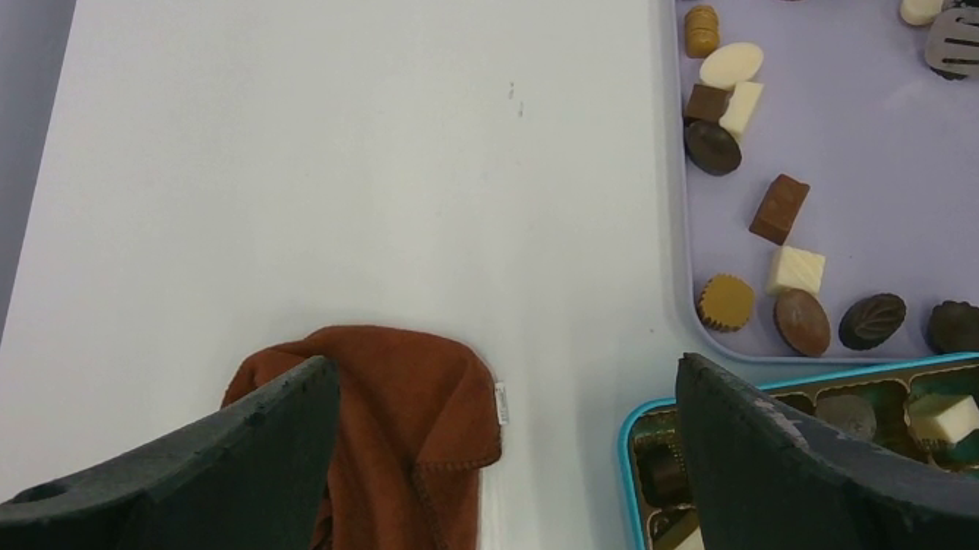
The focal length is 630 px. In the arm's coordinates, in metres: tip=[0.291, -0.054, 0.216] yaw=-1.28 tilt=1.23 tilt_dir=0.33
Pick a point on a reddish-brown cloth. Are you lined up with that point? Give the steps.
Reddish-brown cloth: pixel (392, 543)
Going straight down, the gripper lands at: (549, 451)
Gap right in the picture: about -0.075 m
Gap up in the picture: about -0.045 m
Picture right, in the arm's axes = (cos(yaw), sin(yaw)) = (cos(-1.28), sin(-1.28)) = (0.287, -0.958)
Picture up, in the arm's axes = (-sin(yaw), cos(yaw)) = (0.958, 0.287)
Move = gap right * picture right + gap up * picture up = -0.075 * (0.287, -0.958) + (-0.045) * (0.958, 0.287) = (-0.065, 0.059) m
Target = tip + move = (0.291, -0.054) + (-0.065, 0.059) = (0.226, 0.005) m
Length of the move = sqrt((-0.065)^2 + 0.059^2) = 0.088 m
Lined up (within 0.02 m)? 0.088 >= 0.02, so no
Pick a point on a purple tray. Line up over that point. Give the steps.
Purple tray: pixel (949, 214)
Going straight down, the gripper lands at: (549, 451)
Gap right in the picture: about 0.231 m
Gap up in the picture: about 0.125 m
Picture right, in the arm's axes = (cos(yaw), sin(yaw)) = (cos(-1.28), sin(-1.28)) = (0.287, -0.958)
Picture up, in the arm's axes = (-sin(yaw), cos(yaw)) = (0.958, 0.287)
Move = gap right * picture right + gap up * picture up = 0.231 * (0.287, -0.958) + 0.125 * (0.958, 0.287) = (0.186, -0.185) m
Target = tip + move = (0.291, -0.054) + (0.186, -0.185) = (0.477, -0.239) m
Length of the move = sqrt(0.186^2 + (-0.185)^2) = 0.262 m
Already lined up (within 0.02 m)? 0.262 >= 0.02, so no
